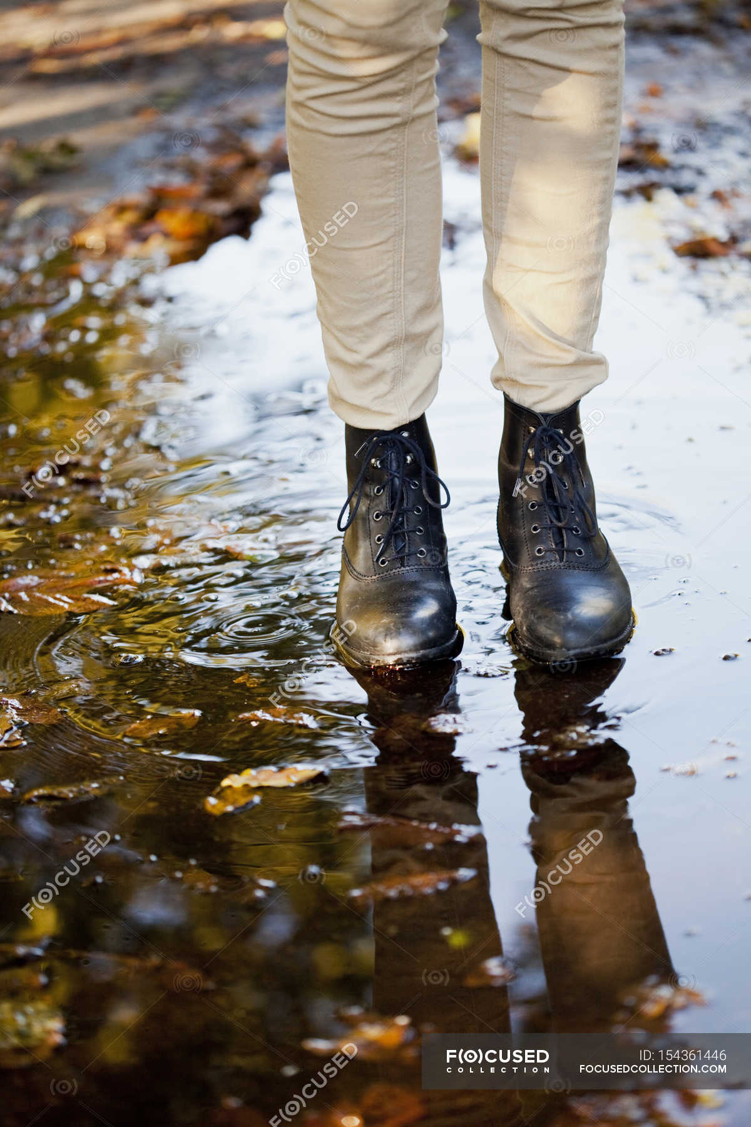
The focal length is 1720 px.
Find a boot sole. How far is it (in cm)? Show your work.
Position in the image: (573, 653)
Edge pixels: (507, 630), (619, 652)
Apparent span = √((619 − 507)² + (652 − 630)²) = 114 px
Actual span ≈ 8.9 cm
Distance from the camera = focal length × actual span ÷ apparent span = 1720 × 8.9 ÷ 114 = 134.3 cm
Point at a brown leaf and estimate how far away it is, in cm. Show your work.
Position in the image: (407, 829)
Edge pixels: (339, 823), (480, 836)
Apparent span = √((480 − 339)² + (836 − 823)²) = 142 px
Actual span ≈ 9.9 cm
Distance from the camera = focal length × actual span ÷ apparent span = 1720 × 9.9 ÷ 142 = 119.9 cm
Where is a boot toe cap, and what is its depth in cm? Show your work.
Position in the image: (576, 618)
Edge pixels: (517, 632), (631, 604)
Apparent span = √((631 − 517)² + (632 − 604)²) = 117 px
Actual span ≈ 9.1 cm
Distance from the camera = focal length × actual span ÷ apparent span = 1720 × 9.1 ÷ 117 = 133.8 cm
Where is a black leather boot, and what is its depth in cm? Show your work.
Position in the image: (556, 543)
Edge pixels: (529, 411), (577, 660)
Apparent span = √((577 − 529)² + (660 − 411)²) = 254 px
Actual span ≈ 20.3 cm
Distance from the camera = focal length × actual span ÷ apparent span = 1720 × 20.3 ÷ 254 = 137.5 cm
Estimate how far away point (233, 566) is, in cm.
152.1
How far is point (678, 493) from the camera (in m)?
1.556
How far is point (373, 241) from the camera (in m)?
1.298
